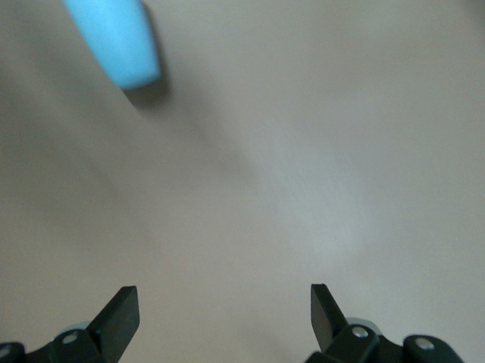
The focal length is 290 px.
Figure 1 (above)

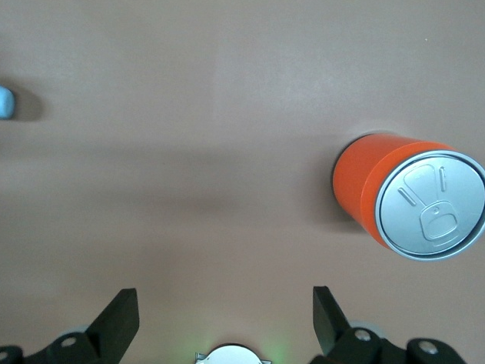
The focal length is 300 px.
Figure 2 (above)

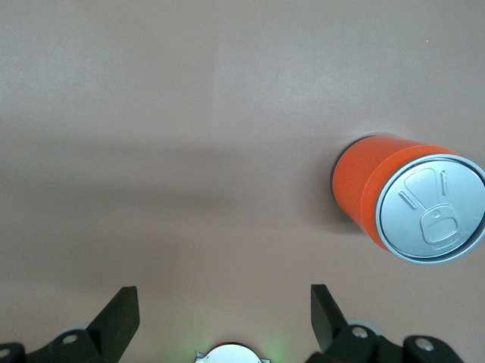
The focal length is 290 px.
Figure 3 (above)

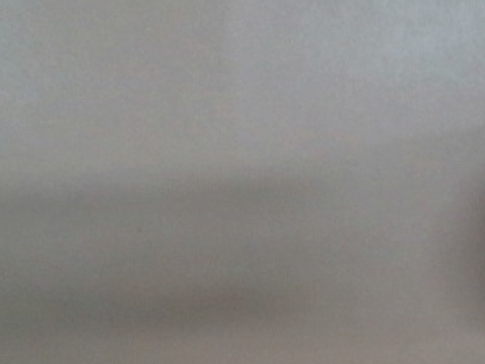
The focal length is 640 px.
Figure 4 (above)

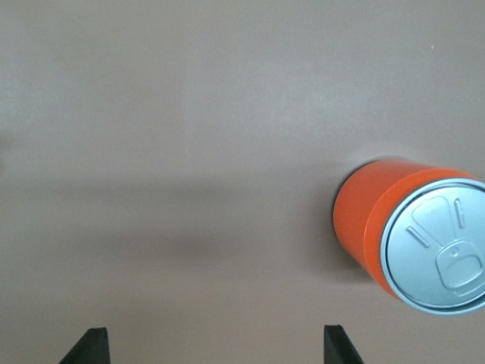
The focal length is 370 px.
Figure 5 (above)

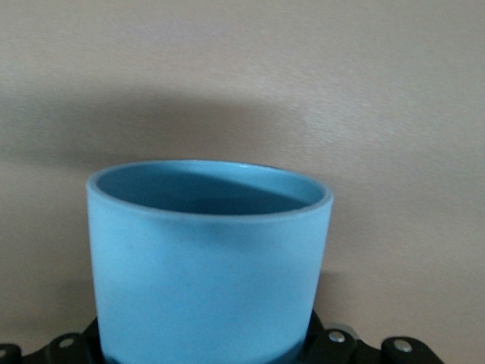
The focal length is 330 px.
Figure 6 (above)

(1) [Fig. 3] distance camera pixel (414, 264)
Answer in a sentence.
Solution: The depth is 652 millimetres.
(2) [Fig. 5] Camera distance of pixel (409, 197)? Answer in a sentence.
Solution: The camera is 411 millimetres from pixel (409, 197).
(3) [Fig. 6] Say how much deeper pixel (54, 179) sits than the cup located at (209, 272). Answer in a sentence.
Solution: That's about 65 millimetres.
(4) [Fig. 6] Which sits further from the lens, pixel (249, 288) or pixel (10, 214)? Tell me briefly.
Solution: Pixel (10, 214), by depth.
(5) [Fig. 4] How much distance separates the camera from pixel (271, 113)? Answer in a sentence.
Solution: Its depth is about 576 millimetres.
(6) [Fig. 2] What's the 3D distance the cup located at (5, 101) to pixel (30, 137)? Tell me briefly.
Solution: Close to 86 millimetres.
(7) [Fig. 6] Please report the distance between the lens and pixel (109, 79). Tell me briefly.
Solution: About 136 millimetres from the camera.
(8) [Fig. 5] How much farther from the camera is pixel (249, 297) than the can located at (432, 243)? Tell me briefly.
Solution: About 227 millimetres.
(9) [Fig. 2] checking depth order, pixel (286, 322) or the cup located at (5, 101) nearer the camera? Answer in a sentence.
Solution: Pretty sure it's the cup located at (5, 101).
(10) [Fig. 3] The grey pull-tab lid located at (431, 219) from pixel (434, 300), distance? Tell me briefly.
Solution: roughly 383 millimetres
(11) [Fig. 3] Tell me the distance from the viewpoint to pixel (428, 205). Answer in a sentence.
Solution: It's 408 millimetres away.
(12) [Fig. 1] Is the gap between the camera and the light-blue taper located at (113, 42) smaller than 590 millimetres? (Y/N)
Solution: Y
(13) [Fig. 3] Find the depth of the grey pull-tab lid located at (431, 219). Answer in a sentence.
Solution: It's about 413 millimetres away.
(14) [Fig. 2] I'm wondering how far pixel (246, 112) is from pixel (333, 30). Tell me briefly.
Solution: Approximately 222 millimetres.
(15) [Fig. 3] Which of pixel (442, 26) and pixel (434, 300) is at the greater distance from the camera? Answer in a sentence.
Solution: Pixel (434, 300) is further.
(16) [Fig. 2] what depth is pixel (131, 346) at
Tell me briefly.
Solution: Maybe 737 millimetres.
